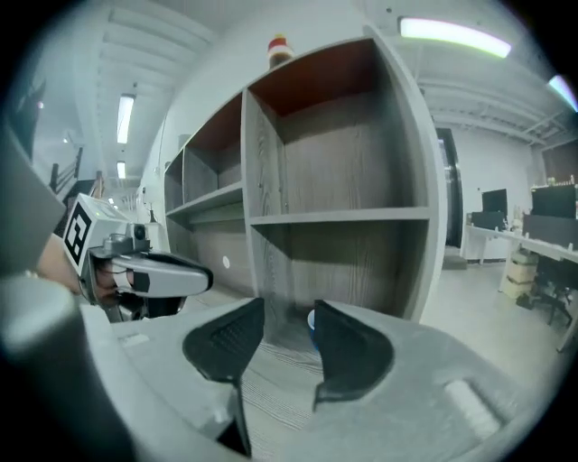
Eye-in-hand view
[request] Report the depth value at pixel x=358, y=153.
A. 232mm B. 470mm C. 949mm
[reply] A. 232mm
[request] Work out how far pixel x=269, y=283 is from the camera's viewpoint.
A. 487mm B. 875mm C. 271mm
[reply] C. 271mm
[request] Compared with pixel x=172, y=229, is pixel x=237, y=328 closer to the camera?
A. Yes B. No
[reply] A. Yes
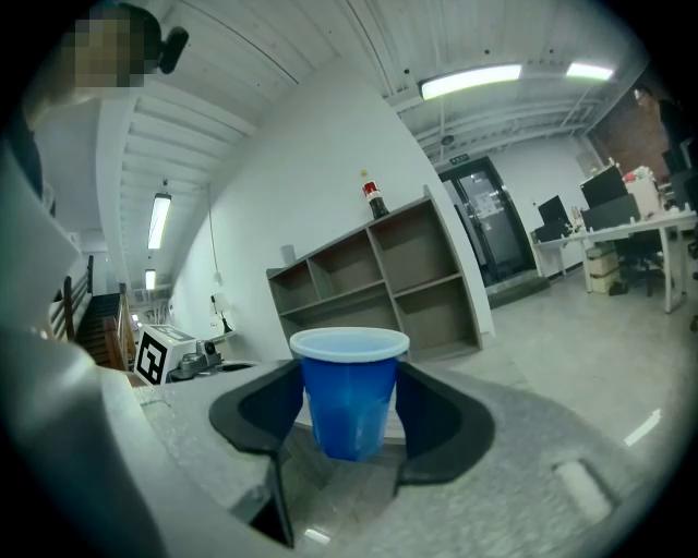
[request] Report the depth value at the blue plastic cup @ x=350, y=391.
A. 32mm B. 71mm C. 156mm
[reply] B. 71mm
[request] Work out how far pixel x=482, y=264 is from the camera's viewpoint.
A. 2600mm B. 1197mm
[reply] A. 2600mm
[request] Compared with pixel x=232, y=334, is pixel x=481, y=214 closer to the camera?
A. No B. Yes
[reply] A. No
